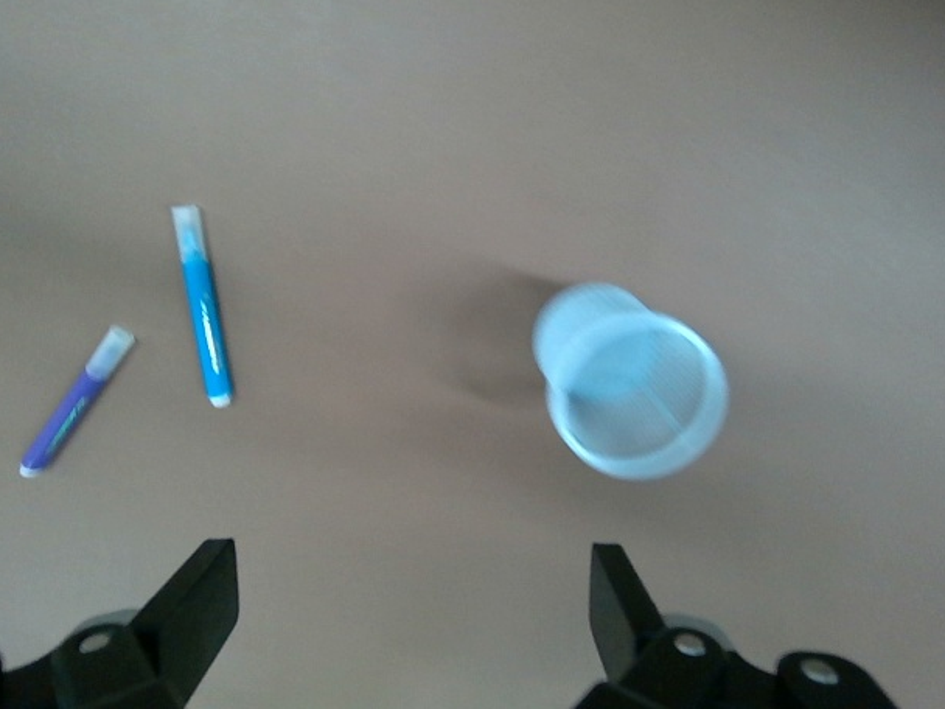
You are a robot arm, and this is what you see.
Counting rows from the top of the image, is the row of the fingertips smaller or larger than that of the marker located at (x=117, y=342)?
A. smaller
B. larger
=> B. larger
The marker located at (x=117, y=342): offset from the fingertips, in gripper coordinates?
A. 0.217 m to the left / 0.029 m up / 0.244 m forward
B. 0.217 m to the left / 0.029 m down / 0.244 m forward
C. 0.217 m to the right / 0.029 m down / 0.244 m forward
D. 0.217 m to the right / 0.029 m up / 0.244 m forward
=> A. 0.217 m to the left / 0.029 m up / 0.244 m forward
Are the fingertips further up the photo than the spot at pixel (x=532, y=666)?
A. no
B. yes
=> B. yes
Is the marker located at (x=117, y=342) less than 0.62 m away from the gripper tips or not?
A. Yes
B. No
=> A. Yes
